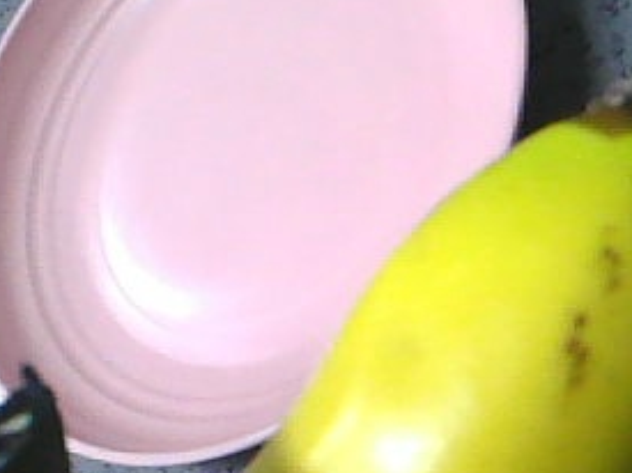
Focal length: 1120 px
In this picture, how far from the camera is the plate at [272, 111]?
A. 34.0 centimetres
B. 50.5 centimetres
A

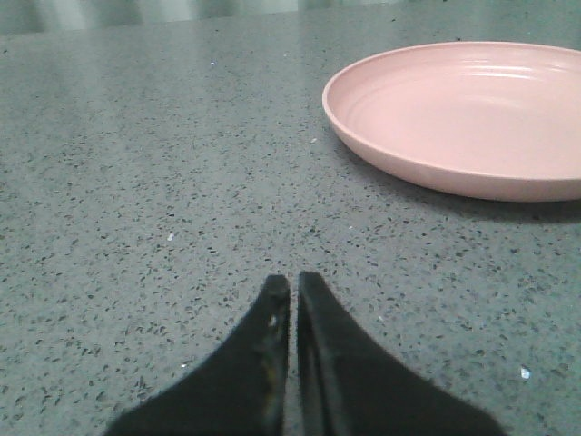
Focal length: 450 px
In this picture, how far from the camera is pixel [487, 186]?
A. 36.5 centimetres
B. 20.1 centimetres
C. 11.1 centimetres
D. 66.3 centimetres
B

